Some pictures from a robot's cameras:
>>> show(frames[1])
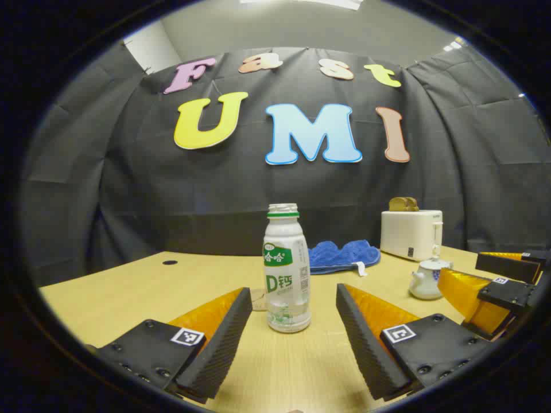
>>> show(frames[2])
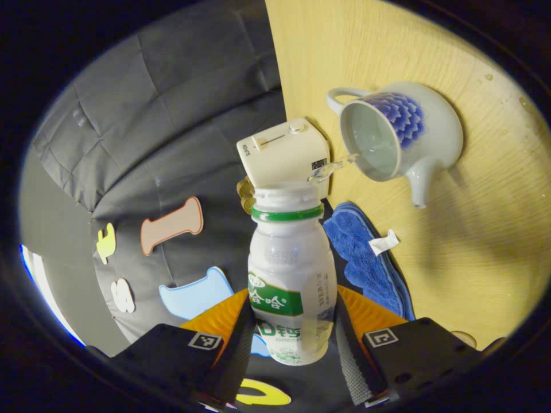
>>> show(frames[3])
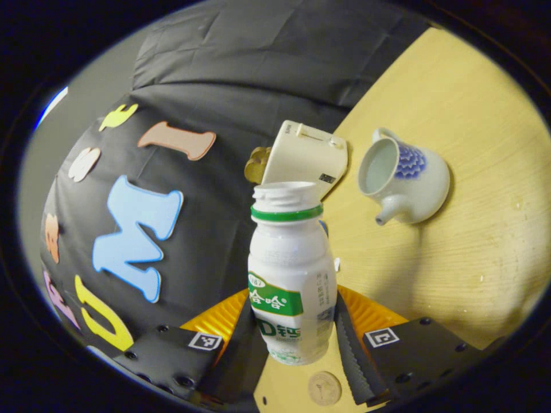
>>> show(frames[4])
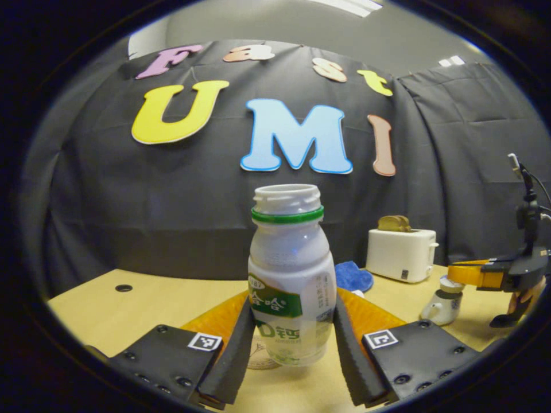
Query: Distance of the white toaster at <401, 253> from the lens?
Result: The white toaster at <401, 253> sits about 42.9 centimetres away.
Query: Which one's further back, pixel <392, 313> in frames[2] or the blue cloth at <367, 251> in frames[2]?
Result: The blue cloth at <367, 251> in frames[2], it's more distant.
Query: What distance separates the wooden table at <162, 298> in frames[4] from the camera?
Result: Roughly 35.0 centimetres from the viewpoint.
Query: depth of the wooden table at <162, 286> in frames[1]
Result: About 36.8 centimetres from the camera.
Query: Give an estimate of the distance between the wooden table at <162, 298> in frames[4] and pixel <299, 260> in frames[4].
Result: Best guess: 46.9 centimetres.
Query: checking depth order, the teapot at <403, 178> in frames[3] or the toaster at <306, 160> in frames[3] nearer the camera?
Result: the teapot
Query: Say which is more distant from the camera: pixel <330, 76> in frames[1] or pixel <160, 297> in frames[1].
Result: Pixel <330, 76> in frames[1] lies farther out.
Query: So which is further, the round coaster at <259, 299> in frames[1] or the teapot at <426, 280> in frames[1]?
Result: Farther: the round coaster
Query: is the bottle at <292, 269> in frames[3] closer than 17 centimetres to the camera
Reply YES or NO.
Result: YES
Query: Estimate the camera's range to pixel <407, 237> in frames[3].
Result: That's 15.5 centimetres.
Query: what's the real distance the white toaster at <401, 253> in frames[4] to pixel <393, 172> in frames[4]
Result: My estimate is 42.3 centimetres.
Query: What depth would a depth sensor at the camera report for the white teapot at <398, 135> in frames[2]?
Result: It's about 7.7 centimetres away.
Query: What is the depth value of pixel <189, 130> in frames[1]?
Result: I'd say 70.5 centimetres.
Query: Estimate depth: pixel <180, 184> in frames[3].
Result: Close to 52.9 centimetres.
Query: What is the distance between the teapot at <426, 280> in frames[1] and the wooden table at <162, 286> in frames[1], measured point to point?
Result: roughly 58.9 centimetres
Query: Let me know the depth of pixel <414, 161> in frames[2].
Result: That's 8.4 centimetres.
